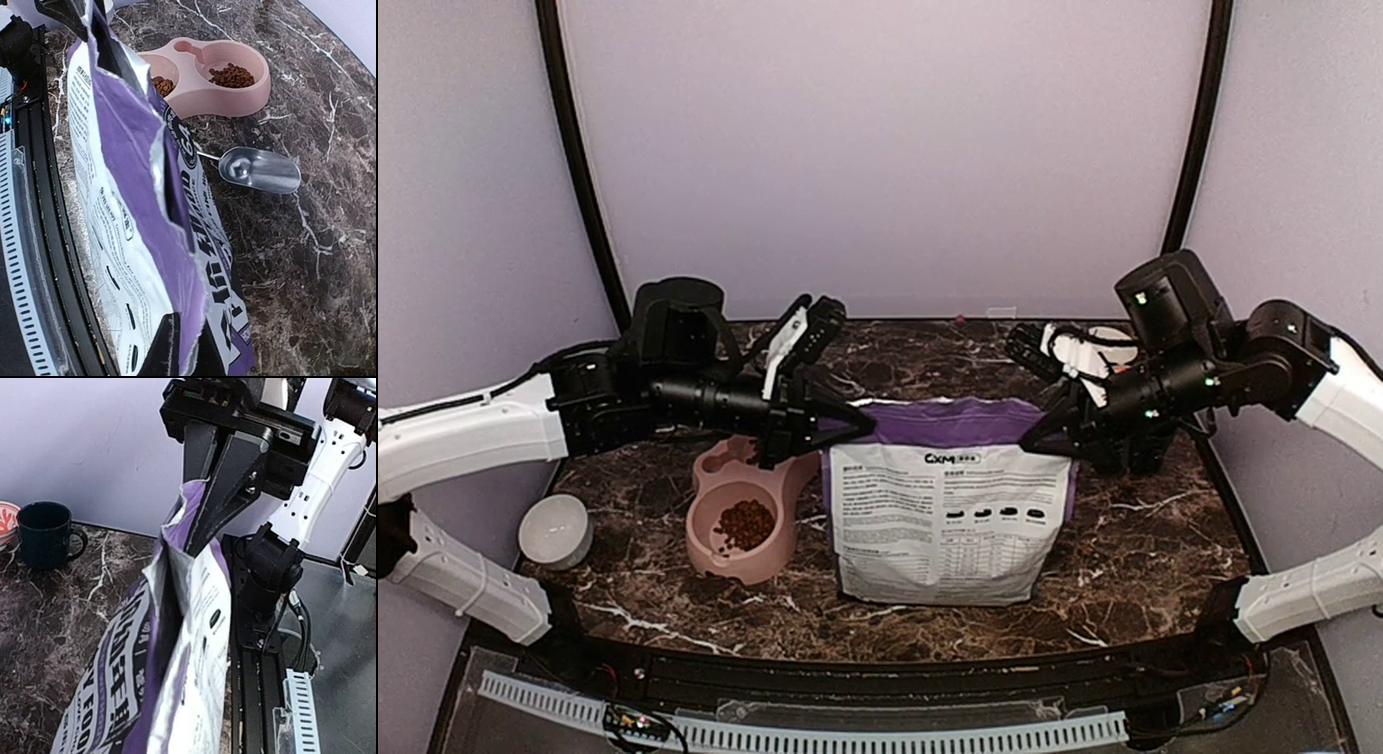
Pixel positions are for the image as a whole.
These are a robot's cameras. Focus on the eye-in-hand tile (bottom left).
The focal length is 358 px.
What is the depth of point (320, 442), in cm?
41.9
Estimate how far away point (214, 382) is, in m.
0.156
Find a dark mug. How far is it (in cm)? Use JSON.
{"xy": [46, 534], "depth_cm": 52.6}
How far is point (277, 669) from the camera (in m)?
0.494
